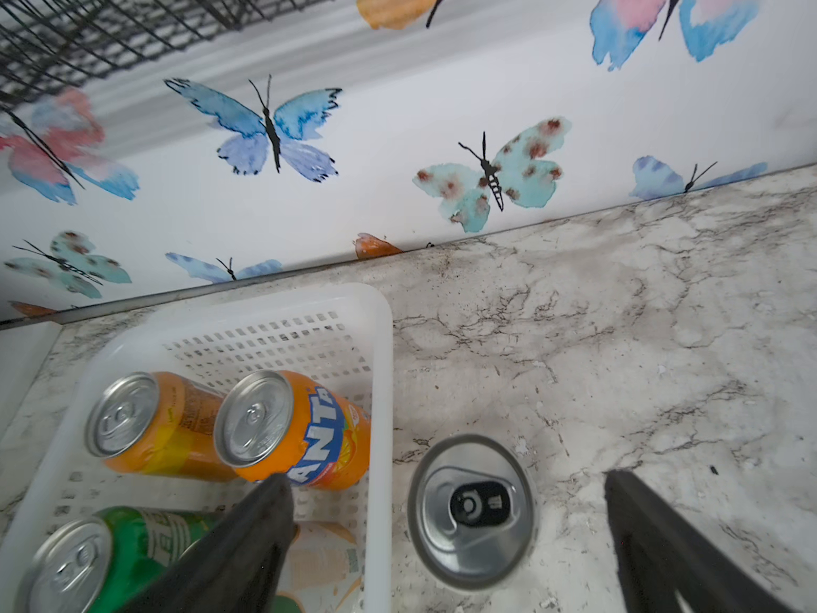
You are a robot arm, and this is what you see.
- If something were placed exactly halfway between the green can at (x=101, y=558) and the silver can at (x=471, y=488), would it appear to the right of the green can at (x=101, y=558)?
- yes
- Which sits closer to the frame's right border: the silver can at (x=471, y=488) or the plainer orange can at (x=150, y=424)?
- the silver can
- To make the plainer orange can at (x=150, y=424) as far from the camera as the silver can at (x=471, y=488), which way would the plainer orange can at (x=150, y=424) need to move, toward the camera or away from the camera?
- toward the camera
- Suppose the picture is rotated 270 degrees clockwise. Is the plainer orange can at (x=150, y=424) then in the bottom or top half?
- bottom
